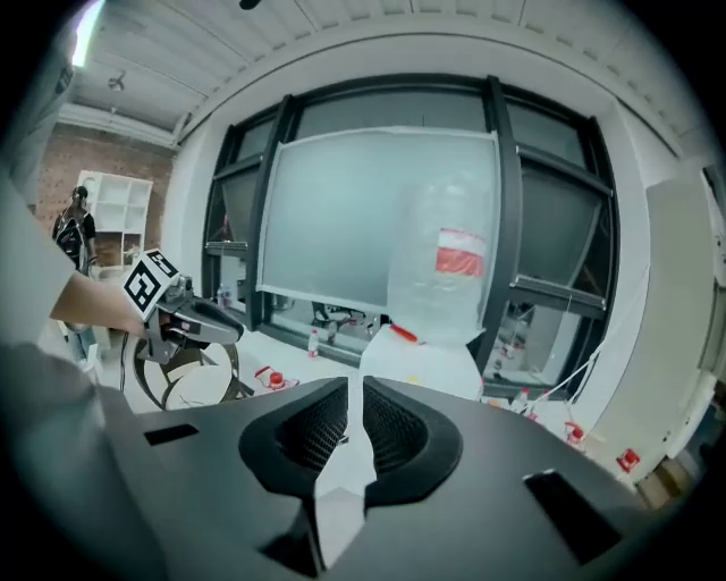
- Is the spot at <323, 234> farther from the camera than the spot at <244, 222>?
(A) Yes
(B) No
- (B) No
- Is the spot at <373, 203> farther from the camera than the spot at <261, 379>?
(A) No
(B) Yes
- (B) Yes
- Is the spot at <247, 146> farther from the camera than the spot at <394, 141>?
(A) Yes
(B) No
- (A) Yes
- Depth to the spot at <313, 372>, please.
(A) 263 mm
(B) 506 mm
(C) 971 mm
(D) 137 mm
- (C) 971 mm
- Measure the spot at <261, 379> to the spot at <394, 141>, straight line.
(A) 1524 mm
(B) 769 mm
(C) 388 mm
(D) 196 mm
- (A) 1524 mm
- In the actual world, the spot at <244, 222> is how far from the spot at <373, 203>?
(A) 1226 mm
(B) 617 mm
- (A) 1226 mm
